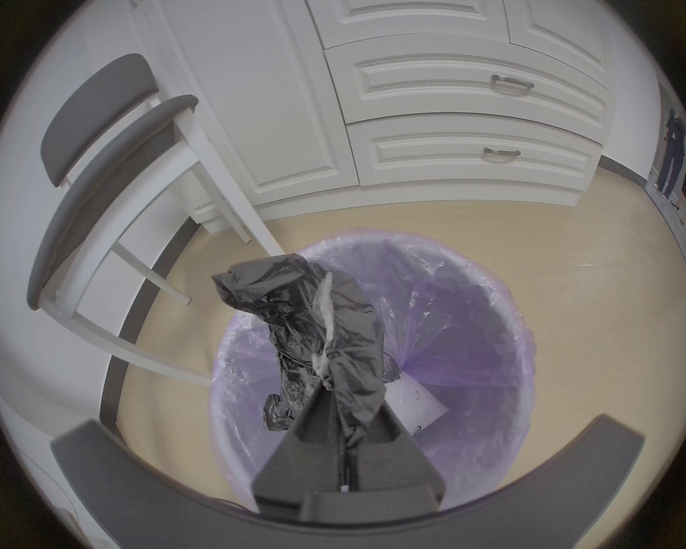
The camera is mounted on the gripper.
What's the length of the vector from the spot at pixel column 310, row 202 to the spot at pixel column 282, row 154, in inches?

7.2

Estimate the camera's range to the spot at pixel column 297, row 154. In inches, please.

18.0

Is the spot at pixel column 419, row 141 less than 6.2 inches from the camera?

No.

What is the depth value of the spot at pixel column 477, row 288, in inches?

4.5

